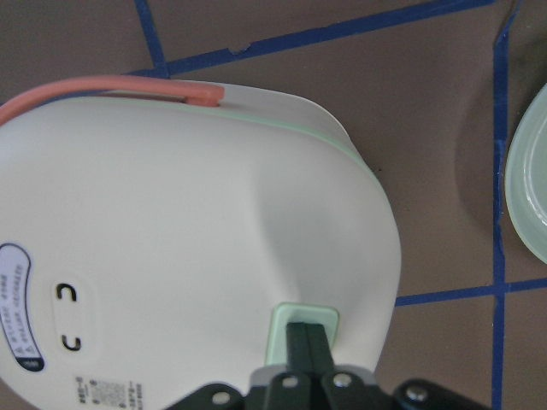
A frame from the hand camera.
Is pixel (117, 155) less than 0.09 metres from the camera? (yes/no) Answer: no
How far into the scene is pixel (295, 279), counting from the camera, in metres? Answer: 0.147
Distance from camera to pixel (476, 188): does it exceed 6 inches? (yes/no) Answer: yes
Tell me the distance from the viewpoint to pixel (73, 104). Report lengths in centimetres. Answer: 15.2
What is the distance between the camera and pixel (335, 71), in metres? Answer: 0.290
